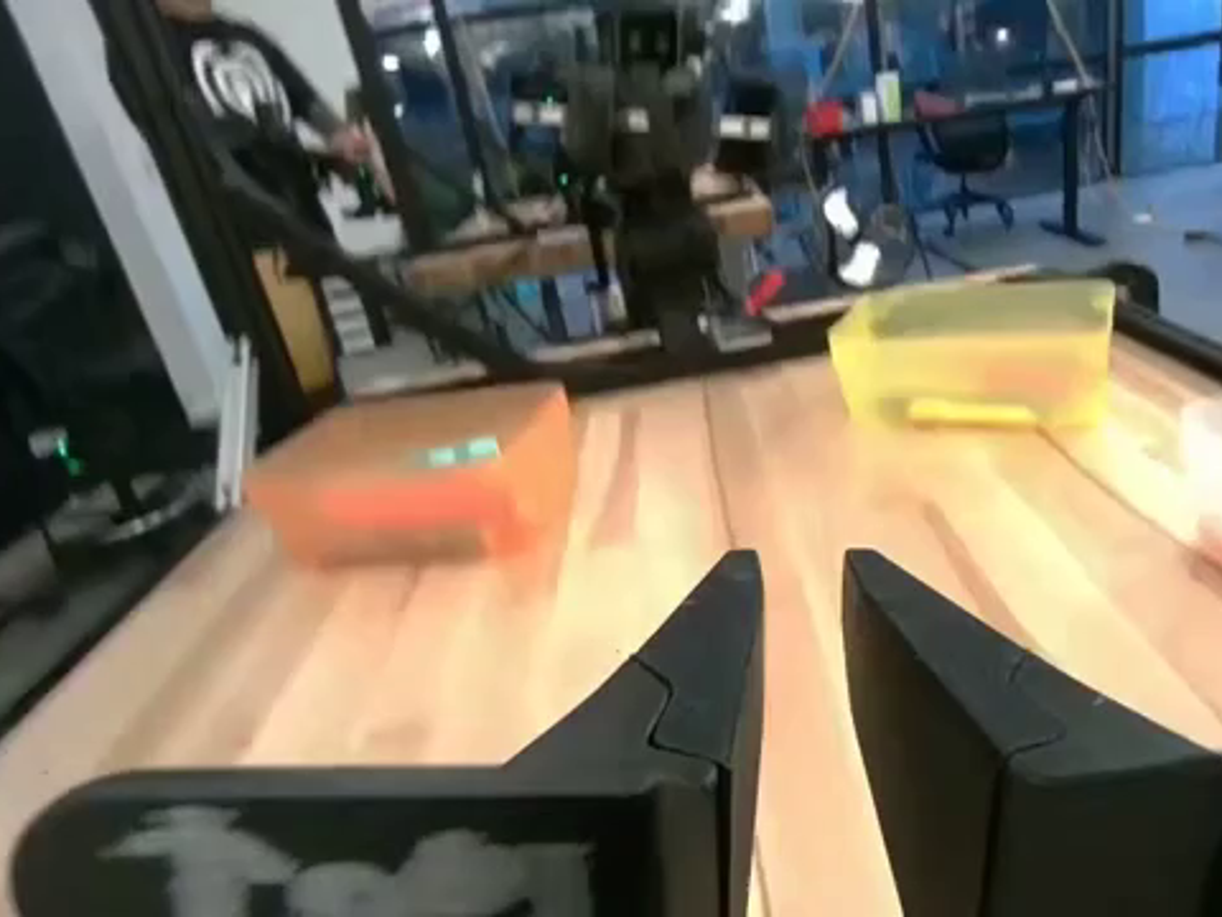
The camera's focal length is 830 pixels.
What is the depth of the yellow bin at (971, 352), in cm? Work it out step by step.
Real size: about 17.8 cm
Edges: (831, 354), (1108, 354)
Size in pixels = 1108 - 831 = 277 px
Depth = focal length * real size / size in pixels = 830 * 17.8 / 277 = 53.3 cm
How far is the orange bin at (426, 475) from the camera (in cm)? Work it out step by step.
Real size: about 20.1 cm
Edges: (248, 497), (575, 462)
Size in pixels = sqrt((575 - 248)^2 + (497 - 462)^2) = 329 px
Depth = focal length * real size / size in pixels = 830 * 20.1 / 329 = 50.7 cm
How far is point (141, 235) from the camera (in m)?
3.225
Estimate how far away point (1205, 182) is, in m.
5.140
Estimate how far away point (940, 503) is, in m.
0.480
